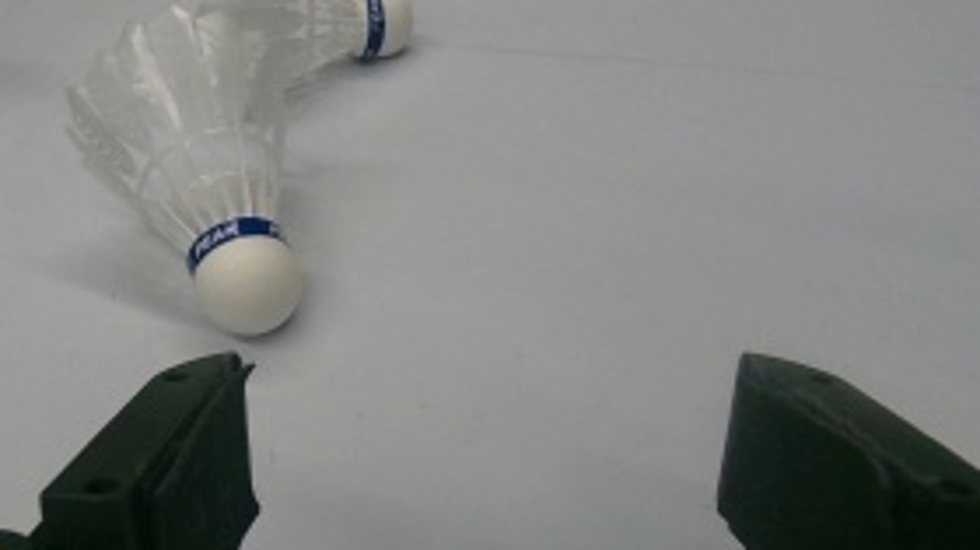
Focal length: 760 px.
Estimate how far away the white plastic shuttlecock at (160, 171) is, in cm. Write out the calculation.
True size ≈ 4.9 cm
Endpoints: (97, 173), (279, 170)
Size in pixels = √((279 − 97)² + (173 − 170)²) = 182 px
Distance from the camera = focal length × true size ÷ size in pixels = 760 × 4.9 ÷ 182 = 20.5 cm
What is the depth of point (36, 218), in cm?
24.7
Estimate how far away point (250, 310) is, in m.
0.18
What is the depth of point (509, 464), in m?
0.16
